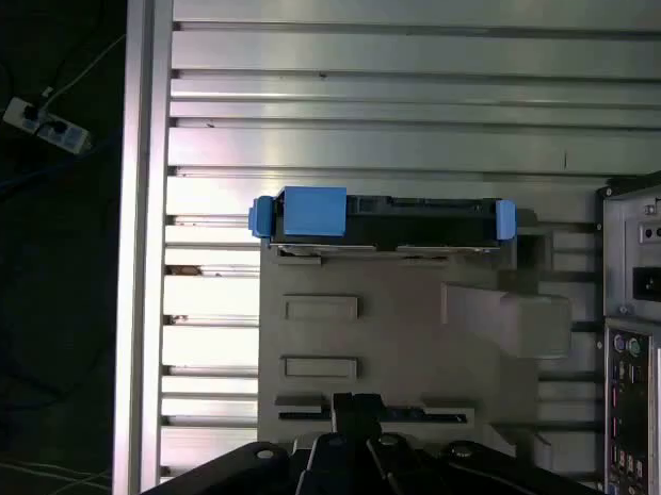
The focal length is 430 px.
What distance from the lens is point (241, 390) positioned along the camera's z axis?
0.332 m

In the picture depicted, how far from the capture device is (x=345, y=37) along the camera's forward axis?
0.344 metres

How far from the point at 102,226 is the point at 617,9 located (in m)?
1.196

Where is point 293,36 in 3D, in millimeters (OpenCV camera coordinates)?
(-30, -172, 344)

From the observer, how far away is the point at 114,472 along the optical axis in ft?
1.075

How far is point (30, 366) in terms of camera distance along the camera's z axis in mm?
1146

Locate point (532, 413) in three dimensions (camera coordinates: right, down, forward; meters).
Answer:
(0.156, 0.128, 0.324)

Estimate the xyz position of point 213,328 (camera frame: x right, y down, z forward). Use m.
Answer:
(-0.092, 0.064, 0.334)

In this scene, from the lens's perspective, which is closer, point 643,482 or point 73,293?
point 643,482

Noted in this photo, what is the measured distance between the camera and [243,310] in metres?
0.335

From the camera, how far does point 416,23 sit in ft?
1.131

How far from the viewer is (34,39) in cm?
117.4

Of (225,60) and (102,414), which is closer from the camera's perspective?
(225,60)

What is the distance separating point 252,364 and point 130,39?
28.0 cm

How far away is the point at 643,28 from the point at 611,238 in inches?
6.94

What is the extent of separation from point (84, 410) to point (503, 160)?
1263 millimetres

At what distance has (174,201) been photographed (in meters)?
0.338

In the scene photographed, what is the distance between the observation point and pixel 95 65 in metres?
1.176

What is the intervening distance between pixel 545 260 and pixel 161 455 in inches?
12.81

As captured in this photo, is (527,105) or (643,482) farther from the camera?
(527,105)

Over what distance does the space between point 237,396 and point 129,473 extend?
104 mm

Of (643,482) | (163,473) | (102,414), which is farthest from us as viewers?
(102,414)

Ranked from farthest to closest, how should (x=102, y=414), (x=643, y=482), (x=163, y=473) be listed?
(x=102, y=414) → (x=163, y=473) → (x=643, y=482)
